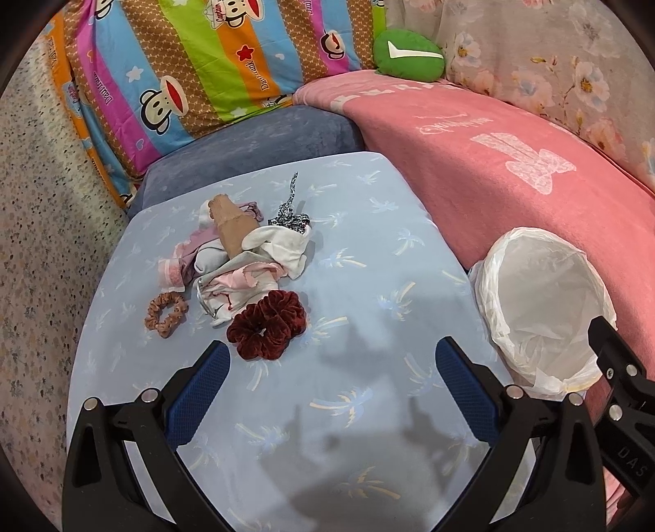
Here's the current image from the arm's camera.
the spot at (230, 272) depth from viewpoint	264 mm
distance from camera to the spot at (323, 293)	292 mm
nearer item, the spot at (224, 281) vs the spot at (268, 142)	the spot at (224, 281)
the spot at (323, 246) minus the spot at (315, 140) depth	-346 mm
